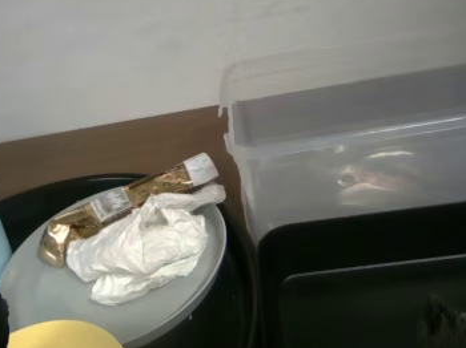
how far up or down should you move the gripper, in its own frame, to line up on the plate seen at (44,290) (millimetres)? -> 176 mm down.
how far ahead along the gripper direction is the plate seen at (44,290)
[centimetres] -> 20.2 cm.
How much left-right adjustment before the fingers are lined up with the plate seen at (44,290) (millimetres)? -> 137 mm to the left.
